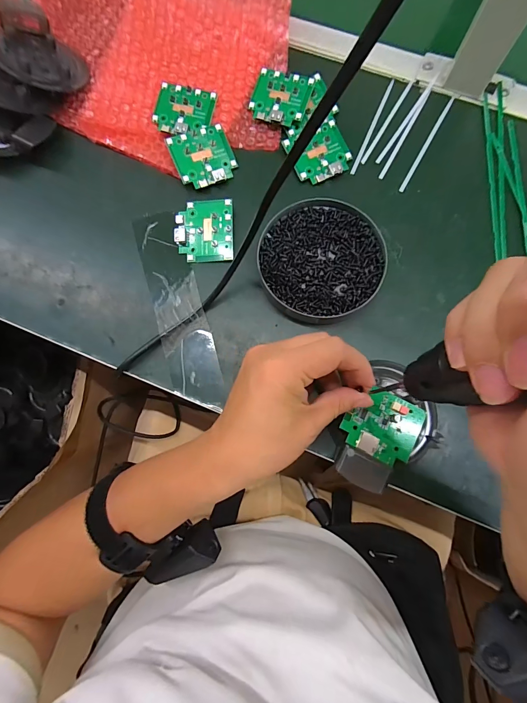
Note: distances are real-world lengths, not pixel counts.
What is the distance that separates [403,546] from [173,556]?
296 mm

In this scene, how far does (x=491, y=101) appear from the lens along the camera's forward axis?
355 millimetres

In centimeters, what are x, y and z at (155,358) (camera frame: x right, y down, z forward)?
(-9.8, 0.7, 30.5)

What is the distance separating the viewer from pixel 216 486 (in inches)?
9.24

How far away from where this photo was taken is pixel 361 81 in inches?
14.31

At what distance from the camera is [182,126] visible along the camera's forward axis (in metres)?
0.335

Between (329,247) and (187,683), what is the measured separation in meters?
0.336

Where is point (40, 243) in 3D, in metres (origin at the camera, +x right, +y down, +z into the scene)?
(-0.219, -0.106, 0.330)

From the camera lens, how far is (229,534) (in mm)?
360

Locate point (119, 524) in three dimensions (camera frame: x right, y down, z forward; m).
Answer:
(-0.107, 0.128, 0.250)

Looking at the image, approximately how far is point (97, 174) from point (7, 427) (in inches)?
28.55

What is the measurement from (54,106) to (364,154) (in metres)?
0.322

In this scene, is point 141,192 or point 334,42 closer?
point 141,192

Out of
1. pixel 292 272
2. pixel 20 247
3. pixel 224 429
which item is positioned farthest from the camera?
pixel 20 247

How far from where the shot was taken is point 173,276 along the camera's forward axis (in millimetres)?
320

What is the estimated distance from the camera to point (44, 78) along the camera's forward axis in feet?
1.112

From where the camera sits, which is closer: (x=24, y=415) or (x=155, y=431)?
(x=155, y=431)

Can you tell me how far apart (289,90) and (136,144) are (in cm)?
16.5

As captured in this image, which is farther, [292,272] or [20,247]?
[20,247]

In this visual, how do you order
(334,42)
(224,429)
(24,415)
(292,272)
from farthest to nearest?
(24,415) > (334,42) > (292,272) > (224,429)

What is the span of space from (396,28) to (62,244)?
72.8cm

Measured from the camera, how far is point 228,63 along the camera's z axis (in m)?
0.352

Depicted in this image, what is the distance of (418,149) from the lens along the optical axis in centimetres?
34.5
